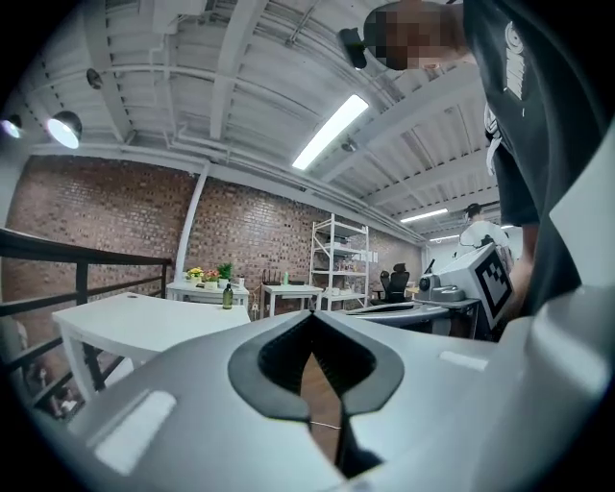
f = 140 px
The spot at pixel (408, 352) lies at roughly 56 mm from the camera.
The camera depth at the spot at pixel (227, 291) is 772 mm.
The distance from the camera to the spot at pixel (257, 338) is 70 mm.
The range from the camera to the spot at pixel (255, 338) is 70 mm.
